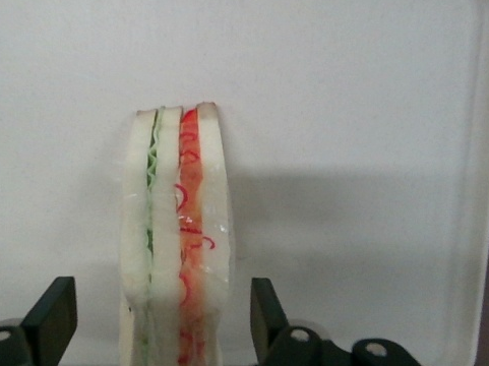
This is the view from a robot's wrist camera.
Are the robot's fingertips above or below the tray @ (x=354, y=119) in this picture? below
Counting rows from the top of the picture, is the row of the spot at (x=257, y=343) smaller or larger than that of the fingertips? larger
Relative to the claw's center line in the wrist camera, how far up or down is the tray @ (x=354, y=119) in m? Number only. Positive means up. 0.067
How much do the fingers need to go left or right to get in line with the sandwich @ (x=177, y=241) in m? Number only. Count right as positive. 0.005
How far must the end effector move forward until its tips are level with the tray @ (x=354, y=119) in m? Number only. 0.078
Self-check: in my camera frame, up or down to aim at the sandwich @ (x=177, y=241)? up
